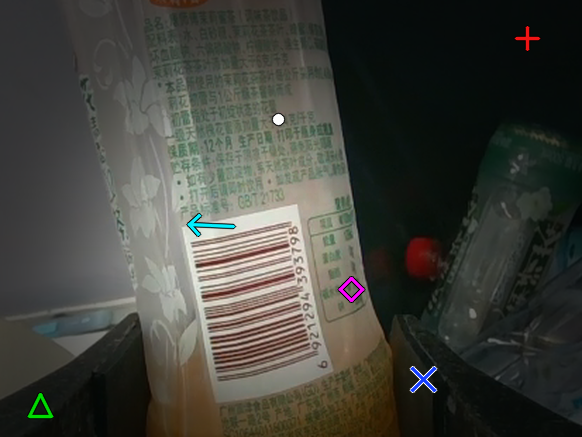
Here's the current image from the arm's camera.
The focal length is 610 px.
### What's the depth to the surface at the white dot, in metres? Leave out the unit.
0.116

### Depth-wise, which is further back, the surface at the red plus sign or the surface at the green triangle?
surface at the red plus sign

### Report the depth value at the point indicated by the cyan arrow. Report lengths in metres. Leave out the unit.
0.111

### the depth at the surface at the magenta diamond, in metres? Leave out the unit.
0.119

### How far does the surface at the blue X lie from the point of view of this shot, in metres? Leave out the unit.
0.107

